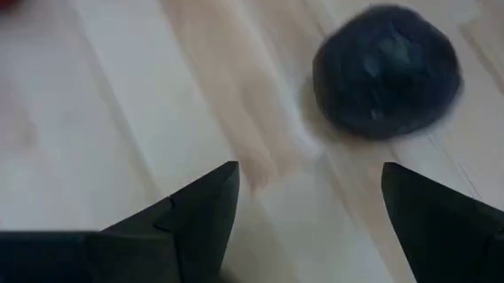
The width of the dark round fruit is 58 mm.
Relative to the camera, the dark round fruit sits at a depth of 109 mm.
